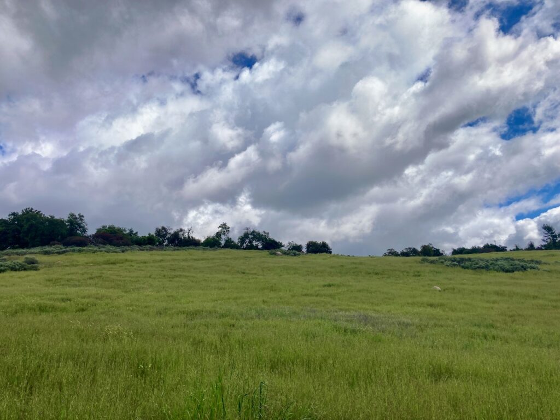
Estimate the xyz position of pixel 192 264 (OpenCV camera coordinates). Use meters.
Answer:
(-9.12, 5.75, 37.50)

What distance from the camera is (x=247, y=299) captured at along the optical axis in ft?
59.0

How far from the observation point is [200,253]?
181 feet

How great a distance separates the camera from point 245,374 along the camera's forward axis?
5605mm

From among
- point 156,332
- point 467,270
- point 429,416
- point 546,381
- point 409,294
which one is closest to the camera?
point 429,416

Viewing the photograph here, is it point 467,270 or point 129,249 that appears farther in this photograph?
point 129,249

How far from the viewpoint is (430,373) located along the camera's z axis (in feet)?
22.3

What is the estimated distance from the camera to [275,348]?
309 inches

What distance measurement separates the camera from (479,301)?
19922 millimetres

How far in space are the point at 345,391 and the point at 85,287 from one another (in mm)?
19691

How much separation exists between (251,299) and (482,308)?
11538 millimetres

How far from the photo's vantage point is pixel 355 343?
8.86 meters

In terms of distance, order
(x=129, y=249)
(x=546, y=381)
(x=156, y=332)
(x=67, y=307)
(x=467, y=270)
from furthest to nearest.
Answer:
(x=129, y=249)
(x=467, y=270)
(x=67, y=307)
(x=156, y=332)
(x=546, y=381)

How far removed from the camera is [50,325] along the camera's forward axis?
966 centimetres

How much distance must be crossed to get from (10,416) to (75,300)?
13.4 m

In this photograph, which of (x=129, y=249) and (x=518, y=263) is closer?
(x=518, y=263)

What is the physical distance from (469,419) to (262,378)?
2862 mm

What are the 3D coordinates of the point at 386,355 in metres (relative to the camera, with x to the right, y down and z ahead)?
(2.22, 3.04, 7.50)

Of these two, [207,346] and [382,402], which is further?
[207,346]

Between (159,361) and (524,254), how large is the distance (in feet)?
223

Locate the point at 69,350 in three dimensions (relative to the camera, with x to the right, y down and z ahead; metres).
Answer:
(-4.06, 2.70, 6.90)

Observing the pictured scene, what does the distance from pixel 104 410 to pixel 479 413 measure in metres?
4.75

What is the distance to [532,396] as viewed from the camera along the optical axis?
5367 millimetres
